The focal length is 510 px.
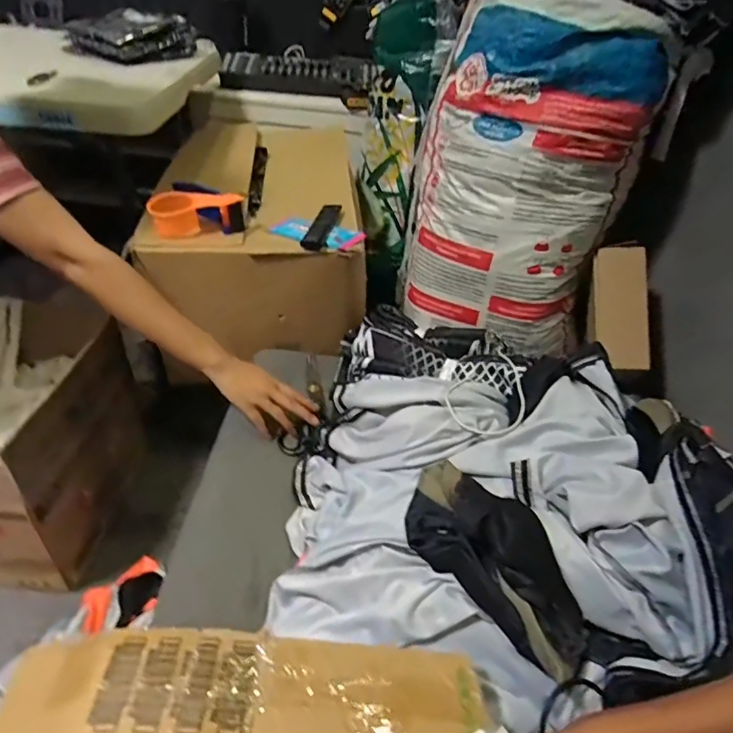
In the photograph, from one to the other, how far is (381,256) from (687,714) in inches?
38.85

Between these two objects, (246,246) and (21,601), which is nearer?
(246,246)

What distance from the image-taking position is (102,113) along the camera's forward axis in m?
0.838

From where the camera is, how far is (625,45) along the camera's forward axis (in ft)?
2.165

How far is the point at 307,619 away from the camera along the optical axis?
556 millimetres

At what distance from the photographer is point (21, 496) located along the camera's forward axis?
77.1 cm

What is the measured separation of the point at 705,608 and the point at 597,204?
0.554 m

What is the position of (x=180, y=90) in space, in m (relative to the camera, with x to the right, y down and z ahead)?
(-0.365, -0.542, 0.981)

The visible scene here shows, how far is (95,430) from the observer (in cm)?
96.3

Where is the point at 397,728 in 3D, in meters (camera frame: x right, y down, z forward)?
(0.024, 0.287, 0.420)

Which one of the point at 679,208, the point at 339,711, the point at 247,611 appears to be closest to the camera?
the point at 339,711

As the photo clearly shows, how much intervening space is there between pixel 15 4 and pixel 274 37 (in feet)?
2.491

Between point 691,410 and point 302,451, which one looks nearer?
point 302,451

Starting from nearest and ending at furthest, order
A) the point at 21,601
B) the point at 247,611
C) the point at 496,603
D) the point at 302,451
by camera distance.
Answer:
the point at 496,603 → the point at 247,611 → the point at 302,451 → the point at 21,601

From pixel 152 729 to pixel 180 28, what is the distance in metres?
1.263

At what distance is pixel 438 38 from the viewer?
96.1 centimetres

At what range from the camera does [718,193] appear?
2.606 ft

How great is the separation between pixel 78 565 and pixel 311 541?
56.6 cm

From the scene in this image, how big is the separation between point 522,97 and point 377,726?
76.4cm

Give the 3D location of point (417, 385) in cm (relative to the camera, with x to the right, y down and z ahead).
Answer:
(6.8, 2.5, 68.8)

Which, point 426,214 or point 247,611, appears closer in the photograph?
point 247,611

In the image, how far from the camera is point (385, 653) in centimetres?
46.3

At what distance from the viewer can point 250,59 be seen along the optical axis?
4.348 feet
